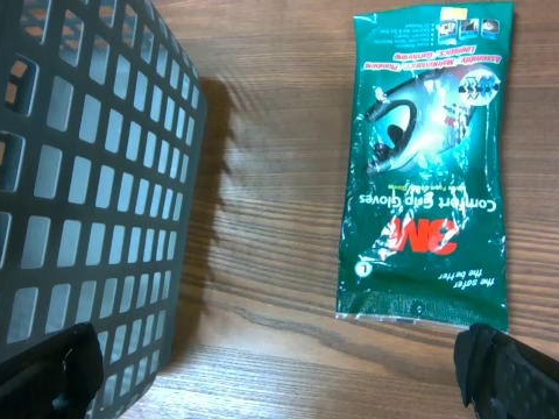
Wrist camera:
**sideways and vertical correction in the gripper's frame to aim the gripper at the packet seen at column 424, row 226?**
right by 0.124 metres, down by 0.086 metres

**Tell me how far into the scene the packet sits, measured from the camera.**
0.332 metres

